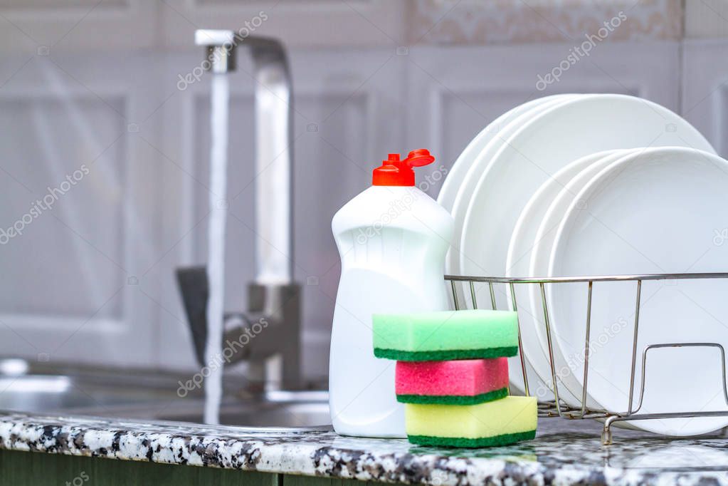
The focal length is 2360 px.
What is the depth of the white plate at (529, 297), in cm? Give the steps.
Edges: (617, 150), (540, 400)
Actual size ≈ 18.7 cm
Size in pixels = √((617 − 540)² + (400 − 150)²) = 262 px
Distance from the camera = focal length × actual size ÷ size in pixels = 2360 × 18.7 ÷ 262 = 168.4 cm
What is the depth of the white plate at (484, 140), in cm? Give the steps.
Edges: (443, 206), (557, 94)
Actual size ≈ 12.0 cm
Size in pixels = √((557 − 443)² + (206 − 94)²) = 160 px
Distance from the camera = focal length × actual size ÷ size in pixels = 2360 × 12.0 ÷ 160 = 177.0 cm
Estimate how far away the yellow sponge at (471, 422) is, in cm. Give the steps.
Edges: (405, 428), (537, 417)
Actual size ≈ 8.9 cm
Size in pixels = √((537 − 405)² + (428 − 417)²) = 132 px
Distance from the camera = focal length × actual size ÷ size in pixels = 2360 × 8.9 ÷ 132 = 159.1 cm
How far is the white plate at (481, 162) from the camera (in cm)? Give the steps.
Edges: (567, 93), (446, 272)
Actual size ≈ 16.0 cm
Size in pixels = √((567 − 446)² + (272 − 93)²) = 216 px
Distance from the camera = focal length × actual size ÷ size in pixels = 2360 × 16.0 ÷ 216 = 174.8 cm
